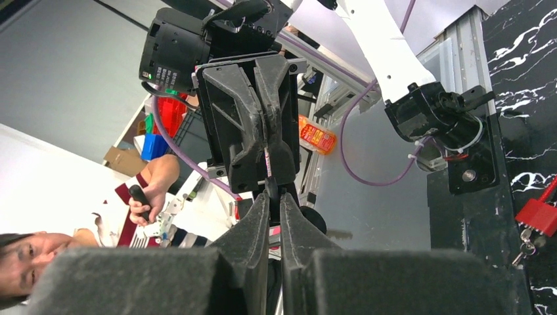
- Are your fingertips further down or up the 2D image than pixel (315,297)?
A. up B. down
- A.
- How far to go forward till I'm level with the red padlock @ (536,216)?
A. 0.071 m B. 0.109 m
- A.
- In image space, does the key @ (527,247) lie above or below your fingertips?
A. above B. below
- B.
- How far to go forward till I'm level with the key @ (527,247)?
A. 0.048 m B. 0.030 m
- A.
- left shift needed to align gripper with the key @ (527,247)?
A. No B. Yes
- A.
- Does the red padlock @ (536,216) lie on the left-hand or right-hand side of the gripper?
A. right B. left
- A.
